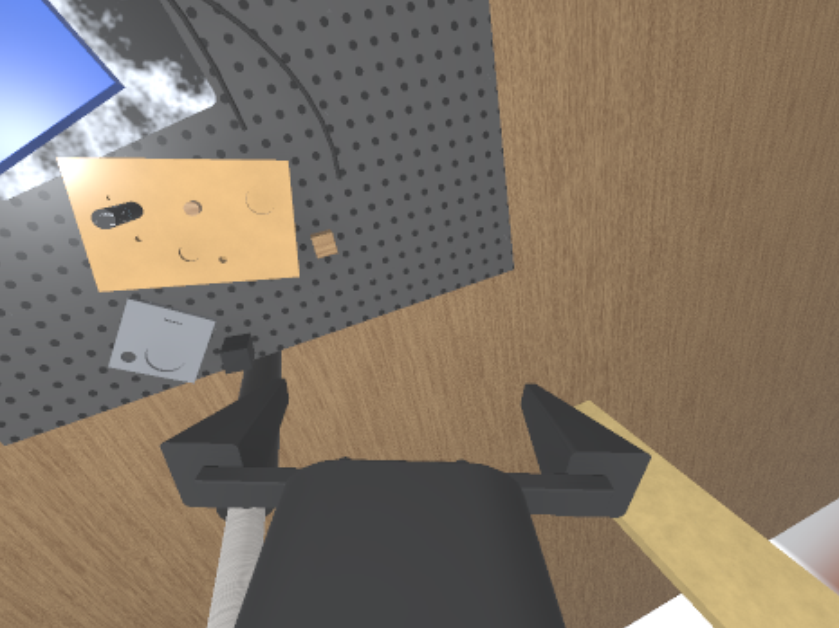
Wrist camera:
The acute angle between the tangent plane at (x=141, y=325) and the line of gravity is 90 deg.
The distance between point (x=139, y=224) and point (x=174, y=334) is 143 millimeters.
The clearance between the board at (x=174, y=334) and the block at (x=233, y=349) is 17 millimeters.
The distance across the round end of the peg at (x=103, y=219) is 18 millimeters.
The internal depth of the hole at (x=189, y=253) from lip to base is 7 millimeters.
